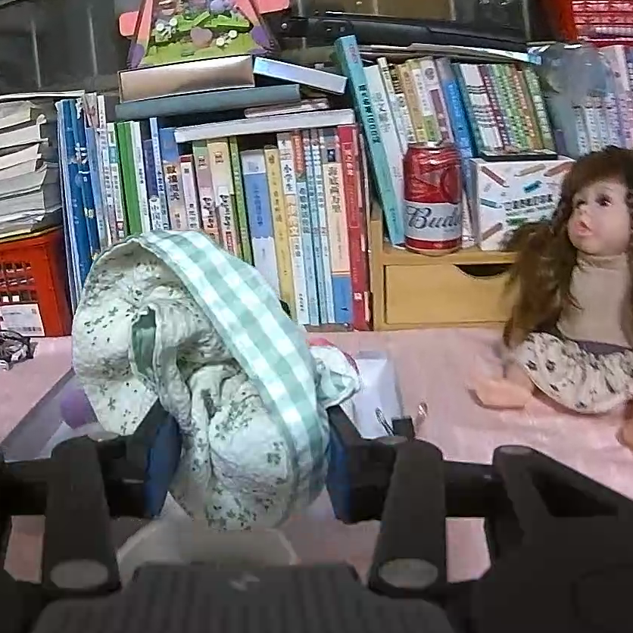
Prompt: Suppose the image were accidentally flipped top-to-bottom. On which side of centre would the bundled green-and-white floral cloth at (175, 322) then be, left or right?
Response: left

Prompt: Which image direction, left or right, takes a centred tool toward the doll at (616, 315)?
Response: right

